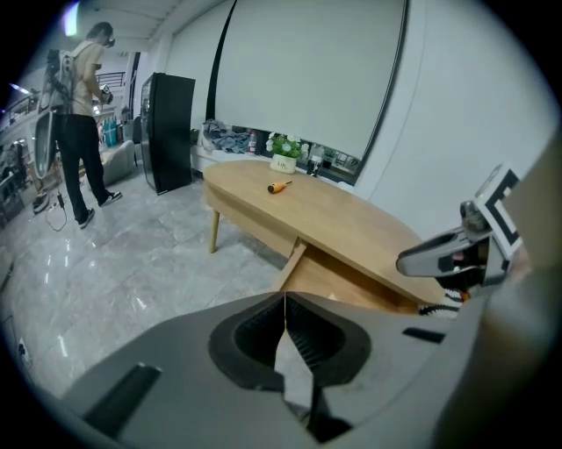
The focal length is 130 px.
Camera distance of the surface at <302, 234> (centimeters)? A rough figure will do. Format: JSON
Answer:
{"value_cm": 28}
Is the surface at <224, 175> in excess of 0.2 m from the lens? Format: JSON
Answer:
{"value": true}
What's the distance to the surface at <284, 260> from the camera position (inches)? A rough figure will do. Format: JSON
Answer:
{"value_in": 31}
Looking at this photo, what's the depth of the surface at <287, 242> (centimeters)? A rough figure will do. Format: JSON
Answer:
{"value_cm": 36}
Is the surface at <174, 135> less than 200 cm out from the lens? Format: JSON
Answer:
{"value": true}
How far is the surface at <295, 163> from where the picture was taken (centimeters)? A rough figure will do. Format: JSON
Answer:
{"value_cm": 61}
